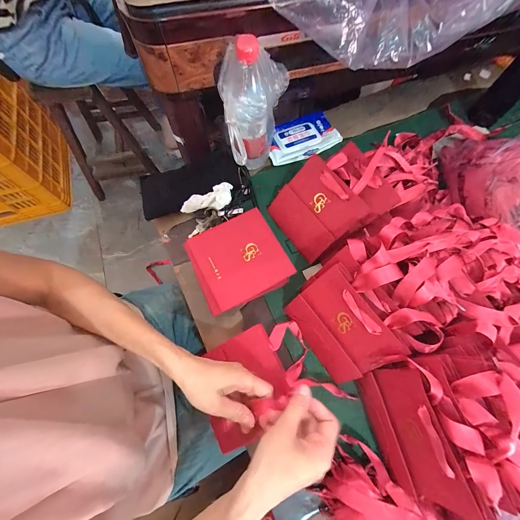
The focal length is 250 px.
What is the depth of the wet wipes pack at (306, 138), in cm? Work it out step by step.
Endpoints: (269, 157), (338, 131)
Real size ≈ 16.2 cm
Size in the image = √((338 - 269)² + (157 - 131)²) = 74 px
Distance = focal length × real size / size in the image = 250 × 16.2 / 74 = 54.7 cm
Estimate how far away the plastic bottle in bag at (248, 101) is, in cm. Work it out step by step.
Endpoints: (264, 48), (233, 158)
Real size ≈ 19.4 cm
Size in the image = √((264 - 233)² + (158 - 48)²) = 114 px
Distance = focal length × real size / size in the image = 250 × 19.4 / 114 = 42.5 cm
